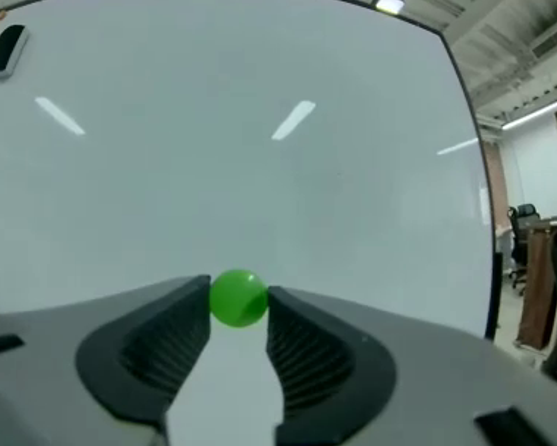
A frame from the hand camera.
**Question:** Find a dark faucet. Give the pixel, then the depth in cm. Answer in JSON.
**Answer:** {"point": null, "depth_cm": null}

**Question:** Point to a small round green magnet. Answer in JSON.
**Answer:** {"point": [241, 297]}

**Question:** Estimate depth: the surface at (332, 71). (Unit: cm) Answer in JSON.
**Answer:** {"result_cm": 31.9}

